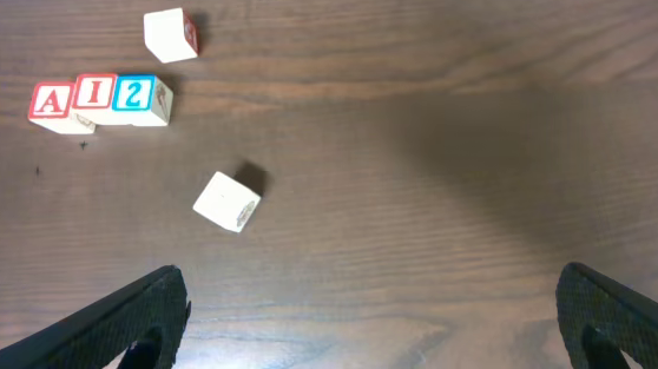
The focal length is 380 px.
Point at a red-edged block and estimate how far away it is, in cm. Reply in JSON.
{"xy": [51, 113], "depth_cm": 27.9}
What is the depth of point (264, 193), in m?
0.29
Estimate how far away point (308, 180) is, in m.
0.30
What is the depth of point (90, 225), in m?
0.29
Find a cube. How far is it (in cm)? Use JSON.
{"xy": [225, 204], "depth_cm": 26.2}
